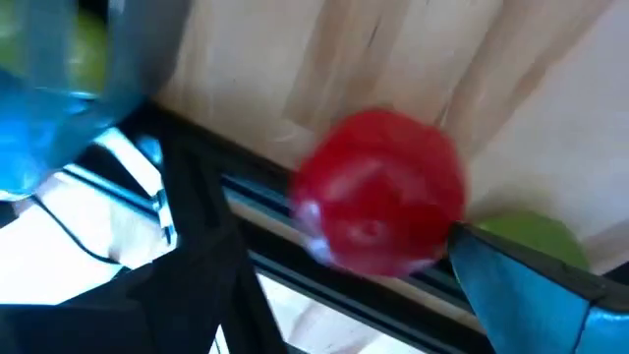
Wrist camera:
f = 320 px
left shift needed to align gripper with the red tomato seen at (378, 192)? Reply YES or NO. NO.
